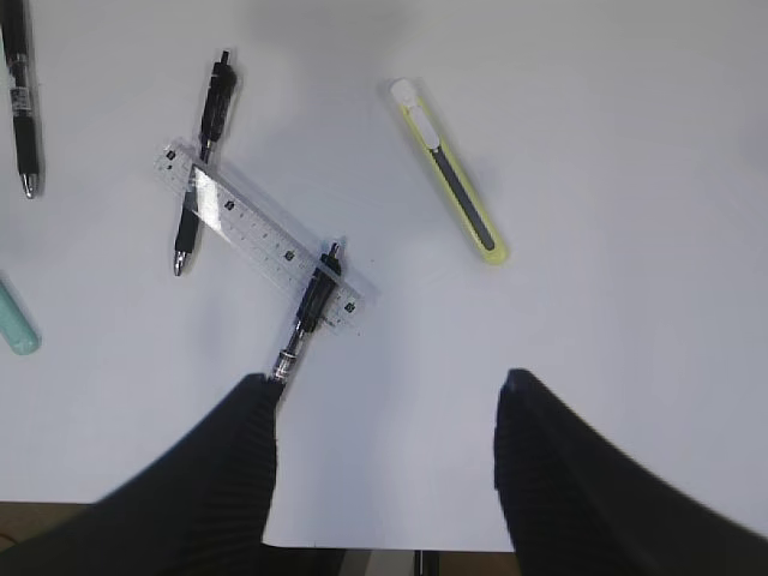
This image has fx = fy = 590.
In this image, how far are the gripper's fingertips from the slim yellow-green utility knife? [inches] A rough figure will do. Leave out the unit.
10

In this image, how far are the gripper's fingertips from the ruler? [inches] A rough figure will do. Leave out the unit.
11

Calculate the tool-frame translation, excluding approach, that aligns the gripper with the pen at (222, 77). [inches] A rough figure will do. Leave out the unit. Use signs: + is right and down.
(-4, -1)

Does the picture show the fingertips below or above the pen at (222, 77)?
below

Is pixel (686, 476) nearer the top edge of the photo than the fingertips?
no

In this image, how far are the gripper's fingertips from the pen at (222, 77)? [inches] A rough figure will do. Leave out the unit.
12

